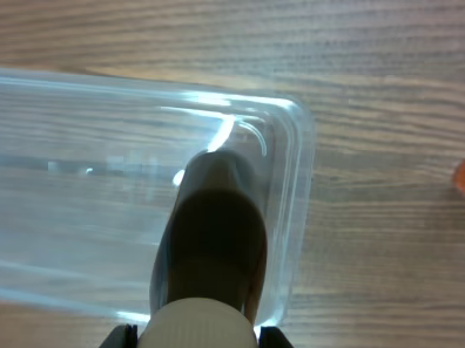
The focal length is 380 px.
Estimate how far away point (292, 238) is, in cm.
30.1
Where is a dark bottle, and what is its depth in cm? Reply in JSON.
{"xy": [210, 265], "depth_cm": 10.3}
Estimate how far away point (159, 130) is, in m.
0.297
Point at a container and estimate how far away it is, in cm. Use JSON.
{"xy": [4, 170], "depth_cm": 32.3}
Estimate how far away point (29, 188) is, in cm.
32.3
